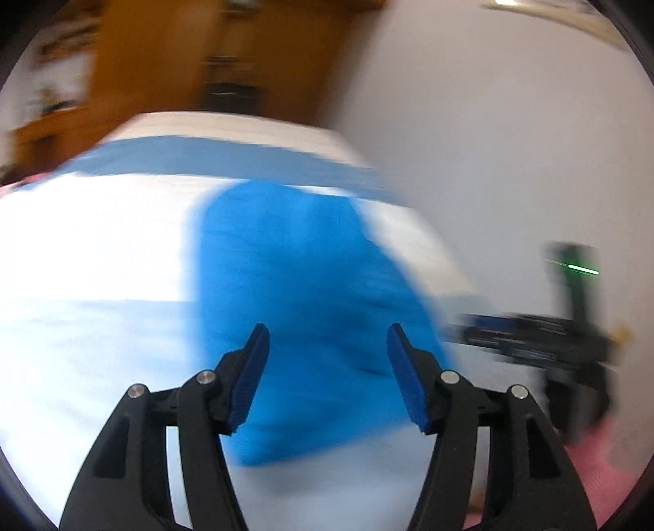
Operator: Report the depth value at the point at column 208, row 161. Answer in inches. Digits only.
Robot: 20.8
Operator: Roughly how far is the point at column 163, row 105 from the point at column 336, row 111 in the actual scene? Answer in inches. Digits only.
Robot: 61.6
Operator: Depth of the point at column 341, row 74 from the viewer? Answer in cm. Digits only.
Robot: 196.0
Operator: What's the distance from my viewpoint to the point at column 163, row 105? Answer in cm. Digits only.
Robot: 133.0
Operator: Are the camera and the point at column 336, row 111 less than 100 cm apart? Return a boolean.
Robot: False
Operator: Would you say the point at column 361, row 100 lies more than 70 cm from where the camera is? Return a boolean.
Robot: True
